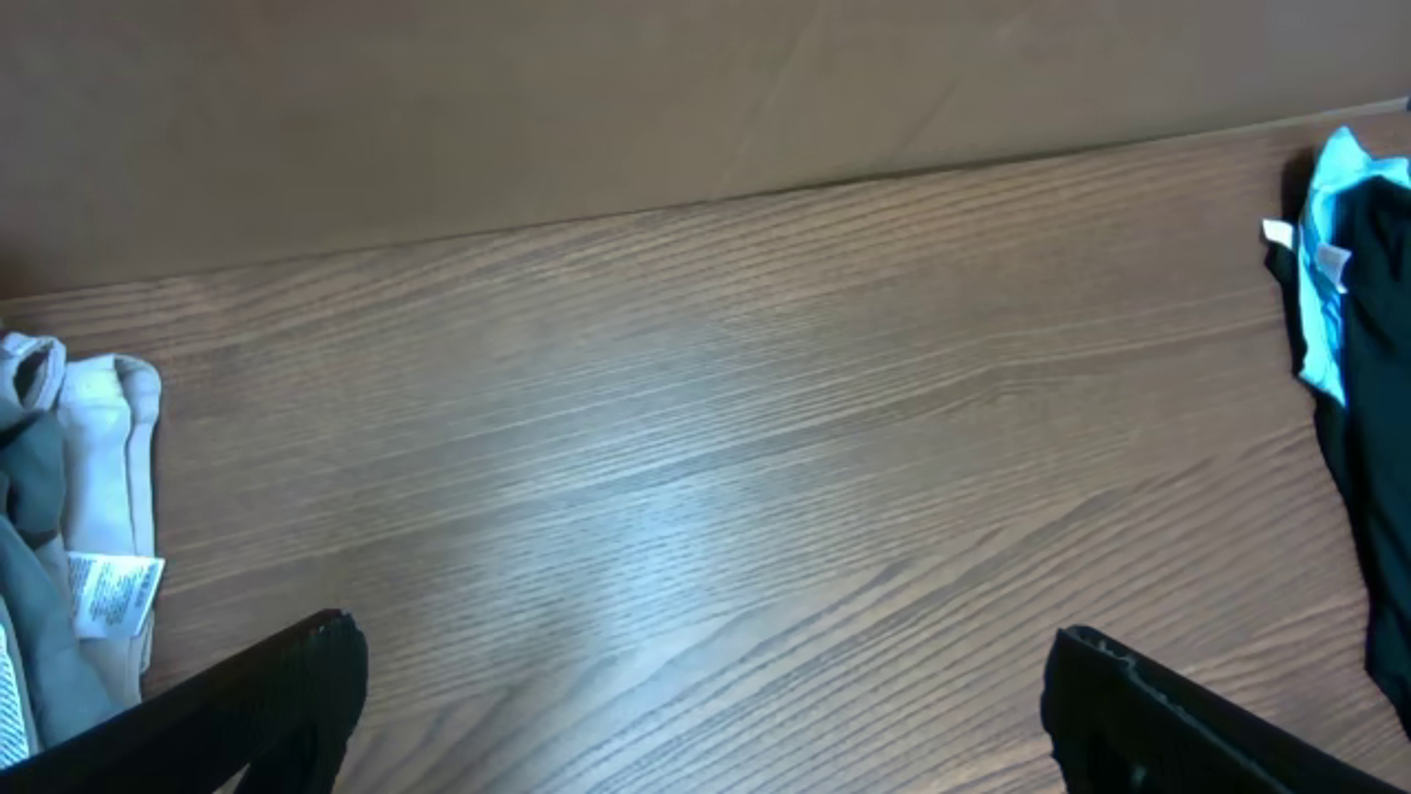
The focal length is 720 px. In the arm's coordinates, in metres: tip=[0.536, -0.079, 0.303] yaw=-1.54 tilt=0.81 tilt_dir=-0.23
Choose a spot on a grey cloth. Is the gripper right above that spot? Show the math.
Grey cloth: pixel (71, 702)
Going straight down, the gripper lands at: (553, 638)
Gap right in the image ≈ -0.176 m
Gap up in the image ≈ -0.023 m
Image right, in the arm's axes = (cos(yaw), sin(yaw)) = (cos(-1.54), sin(-1.54)) = (0.031, -1.000)
Image up, in the arm's axes = (-sin(yaw), cos(yaw)) = (1.000, 0.031)
Move = gap right · image right + gap up · image up = -0.176 · (0.031, -1.000) + (-0.023) · (1.000, 0.031) = (-0.028, 0.175) m
Target = tip + move = (0.536, -0.079) + (-0.028, 0.175) = (0.508, 0.096) m
Distance to move = √((-0.028)² + 0.175²) = 0.177 m
Lined up (within 0.02 m)? 0.177 ≥ 0.02, so no
